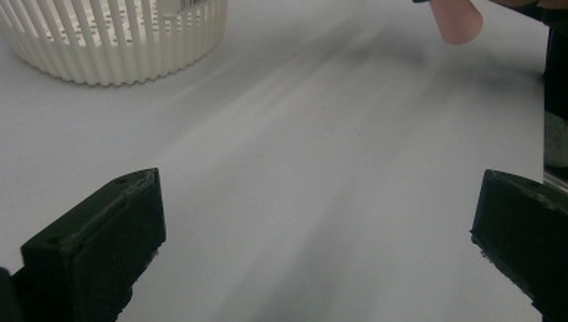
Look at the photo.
Q1. Which of the spot at pixel 236,268 and the spot at pixel 267,143 is at the greater distance from the camera?
A1. The spot at pixel 267,143

Q2. Estimate the camera's range to the spot at pixel 399,91. Give it in centimeters.
A2. 26.7 cm

Q3. Which is farther away in this picture, the spot at pixel 15,250 or the spot at pixel 400,231?
A3. The spot at pixel 400,231

Q4. depth from camera for the spot at pixel 250,250
Give it in centimeters.
A4. 15.7 cm

Q5. If you measured straight from the spot at pixel 399,91 to the spot at pixel 250,250 with a ruler, what would you get, in centimeters?
A5. 18.8 cm

Q6. What's the distance from my viewpoint to the spot at pixel 33,109, in centimeters?
A6. 18.3 cm

Q7. What distance is there between the spot at pixel 267,143 and the spot at pixel 400,231, in centimeters?
A7. 9.5 cm

